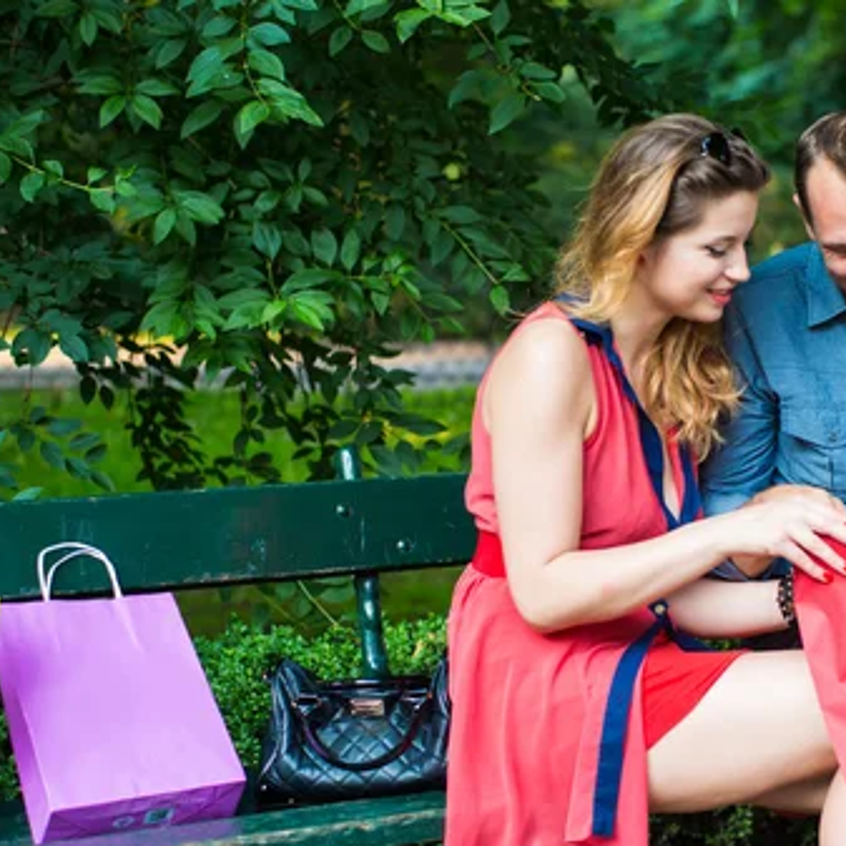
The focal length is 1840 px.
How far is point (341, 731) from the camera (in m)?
3.168
